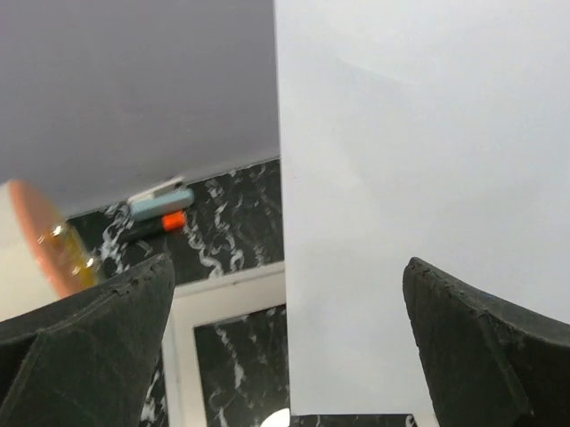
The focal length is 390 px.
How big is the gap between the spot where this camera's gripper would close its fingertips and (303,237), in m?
0.137

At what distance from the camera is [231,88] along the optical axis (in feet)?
2.057

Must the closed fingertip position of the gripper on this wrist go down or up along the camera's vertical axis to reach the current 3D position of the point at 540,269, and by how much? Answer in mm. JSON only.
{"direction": "down", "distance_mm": 23}

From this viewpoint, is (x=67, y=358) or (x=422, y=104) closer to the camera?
(x=67, y=358)

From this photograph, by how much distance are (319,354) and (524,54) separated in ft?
0.868

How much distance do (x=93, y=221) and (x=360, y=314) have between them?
21.29 inches

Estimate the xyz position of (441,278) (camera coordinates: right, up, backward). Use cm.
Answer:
(4.7, -2.0, -11.5)

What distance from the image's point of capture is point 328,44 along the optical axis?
0.262m

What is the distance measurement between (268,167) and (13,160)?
407 mm

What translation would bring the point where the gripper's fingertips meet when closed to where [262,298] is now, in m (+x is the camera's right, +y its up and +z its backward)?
(-0.035, -0.108, -0.428)

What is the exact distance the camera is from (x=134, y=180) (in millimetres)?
694

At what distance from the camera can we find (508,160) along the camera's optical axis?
0.269 metres

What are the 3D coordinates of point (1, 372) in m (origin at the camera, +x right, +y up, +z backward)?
(-0.046, -0.026, -0.062)

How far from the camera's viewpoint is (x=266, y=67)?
0.621m

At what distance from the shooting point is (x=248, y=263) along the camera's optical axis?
0.617m

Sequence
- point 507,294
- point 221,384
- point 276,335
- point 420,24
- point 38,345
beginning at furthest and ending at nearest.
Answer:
point 276,335, point 221,384, point 507,294, point 420,24, point 38,345

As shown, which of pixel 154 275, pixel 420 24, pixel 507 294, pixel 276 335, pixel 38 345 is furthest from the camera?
pixel 276 335

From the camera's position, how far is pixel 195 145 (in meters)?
0.685

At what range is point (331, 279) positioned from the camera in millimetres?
291

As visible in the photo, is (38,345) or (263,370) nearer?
(38,345)

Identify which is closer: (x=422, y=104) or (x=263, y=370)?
(x=422, y=104)

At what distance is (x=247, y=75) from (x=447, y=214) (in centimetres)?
44.6

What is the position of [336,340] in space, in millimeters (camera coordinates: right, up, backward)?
(41, -100, -302)

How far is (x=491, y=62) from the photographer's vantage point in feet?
0.851

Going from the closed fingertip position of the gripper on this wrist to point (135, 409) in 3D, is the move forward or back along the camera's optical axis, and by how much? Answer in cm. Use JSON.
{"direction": "back", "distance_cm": 3.4}

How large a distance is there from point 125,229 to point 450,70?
0.565 metres

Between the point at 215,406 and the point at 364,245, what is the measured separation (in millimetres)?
343
